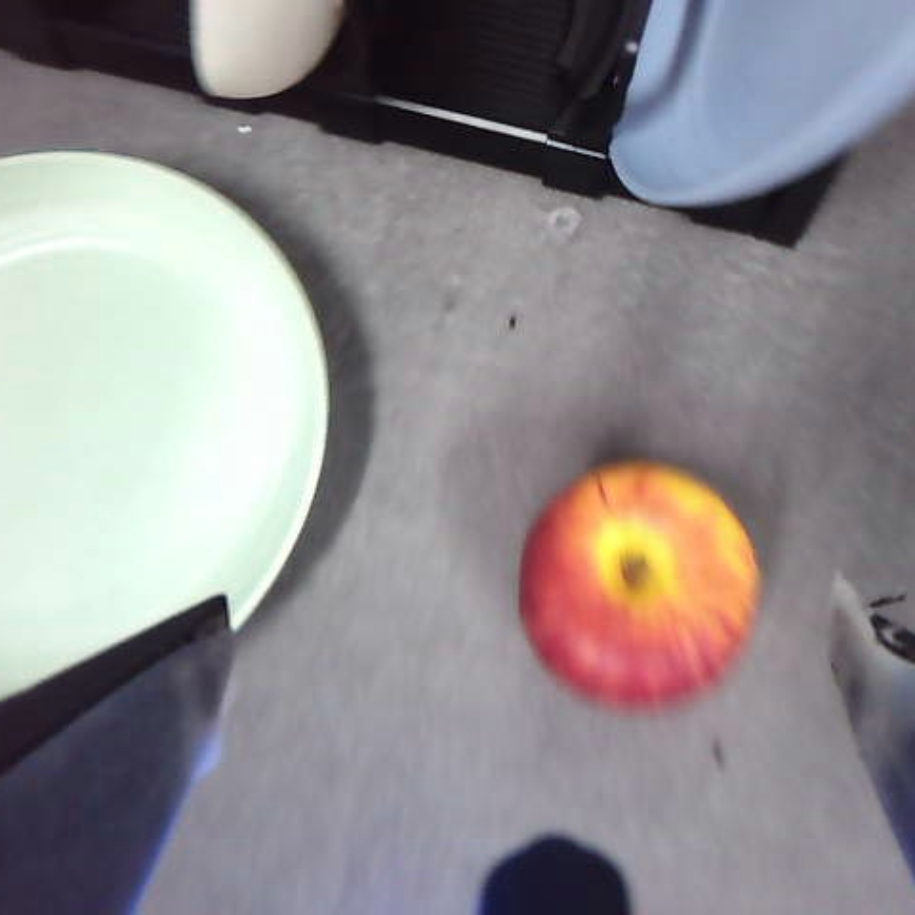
Prompt: How much approach distance remains between the fingertips and the plate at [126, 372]?
Response: 190 millimetres.

Prompt: From the wrist camera, does the plate show up left or right of the gripper?
Response: Left.

Prompt: What's the camera's distance to the apple?
Response: 239 millimetres.

